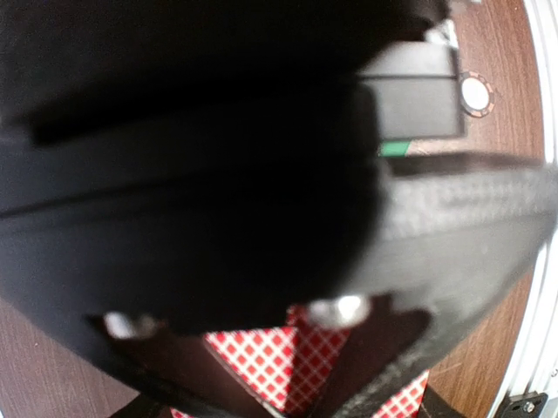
Q1. Estimate depth: the spot at pixel 506,363. A rough figure will do.
A1. 0.20 m

Q2. What is the depth value of the spot at pixel 293,371? A rough figure will do.
A2. 0.07 m

Q3. The spot at pixel 506,320 — depth? A rough figure will do.
A3. 0.20 m

